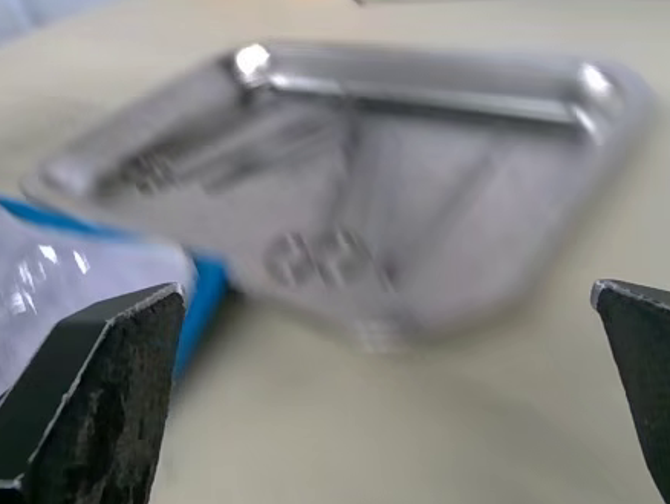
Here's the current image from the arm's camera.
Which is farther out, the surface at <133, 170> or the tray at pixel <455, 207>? Probably the surface at <133, 170>.
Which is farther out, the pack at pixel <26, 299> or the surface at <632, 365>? Probably the pack at pixel <26, 299>.
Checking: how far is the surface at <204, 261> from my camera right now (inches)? 8.7 in.
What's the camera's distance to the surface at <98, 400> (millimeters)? It's roughly 66 mm from the lens.
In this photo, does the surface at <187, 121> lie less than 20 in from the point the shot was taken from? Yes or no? Yes
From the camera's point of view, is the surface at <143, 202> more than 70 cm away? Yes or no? No
